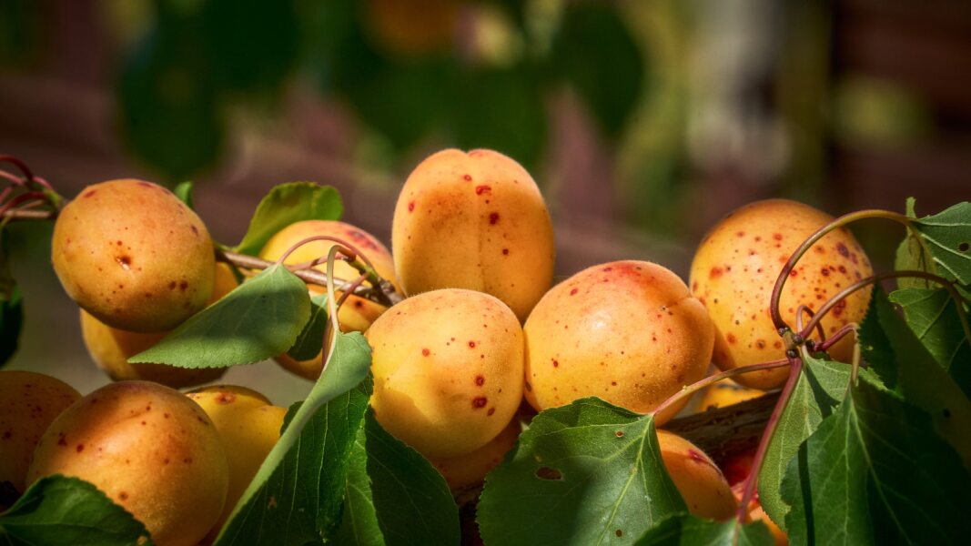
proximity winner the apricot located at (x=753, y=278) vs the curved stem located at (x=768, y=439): the curved stem
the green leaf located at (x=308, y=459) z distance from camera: 349 mm
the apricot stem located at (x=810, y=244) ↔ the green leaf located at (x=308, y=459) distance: 129 mm
